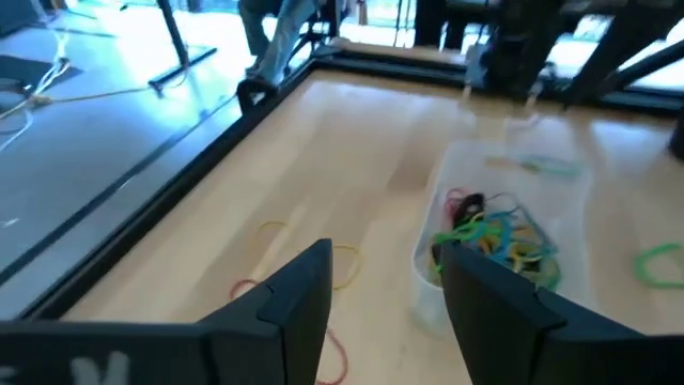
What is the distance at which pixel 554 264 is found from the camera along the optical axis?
0.33 m

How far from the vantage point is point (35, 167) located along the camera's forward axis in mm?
2040

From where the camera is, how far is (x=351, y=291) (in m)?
0.34

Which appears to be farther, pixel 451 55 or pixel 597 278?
pixel 451 55

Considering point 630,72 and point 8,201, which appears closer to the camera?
point 630,72

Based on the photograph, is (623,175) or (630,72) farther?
(630,72)

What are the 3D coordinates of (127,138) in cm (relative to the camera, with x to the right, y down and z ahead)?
(-141.7, -37.7, 223.9)

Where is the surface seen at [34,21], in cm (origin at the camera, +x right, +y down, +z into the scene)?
(-326.3, -183.3, 361.4)

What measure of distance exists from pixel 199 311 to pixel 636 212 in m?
0.49

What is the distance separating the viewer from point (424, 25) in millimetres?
911

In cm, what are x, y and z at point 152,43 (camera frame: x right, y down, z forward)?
(-194.3, -154.2, 345.8)

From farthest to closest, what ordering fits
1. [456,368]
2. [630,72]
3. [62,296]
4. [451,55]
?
[451,55], [630,72], [62,296], [456,368]

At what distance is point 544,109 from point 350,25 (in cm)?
242.9

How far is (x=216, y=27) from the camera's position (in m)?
3.46

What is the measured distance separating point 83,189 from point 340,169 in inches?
79.05

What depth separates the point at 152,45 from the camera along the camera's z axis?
134.35 inches

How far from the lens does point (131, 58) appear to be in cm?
321.5

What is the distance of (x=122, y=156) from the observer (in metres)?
2.10

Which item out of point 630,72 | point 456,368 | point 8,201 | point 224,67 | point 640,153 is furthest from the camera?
point 224,67

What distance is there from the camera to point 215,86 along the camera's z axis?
9.067ft

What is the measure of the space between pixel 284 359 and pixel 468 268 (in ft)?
0.16

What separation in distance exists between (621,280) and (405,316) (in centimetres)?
22.0

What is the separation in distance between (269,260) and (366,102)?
0.35 m
